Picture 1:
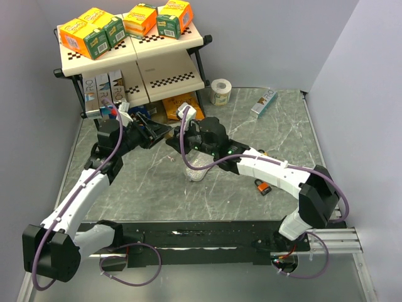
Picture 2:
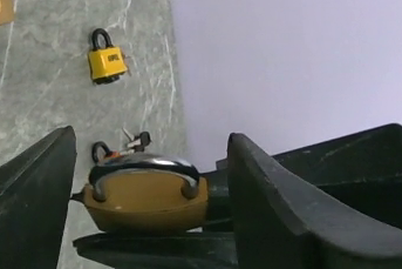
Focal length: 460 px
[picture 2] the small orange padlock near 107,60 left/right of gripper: left
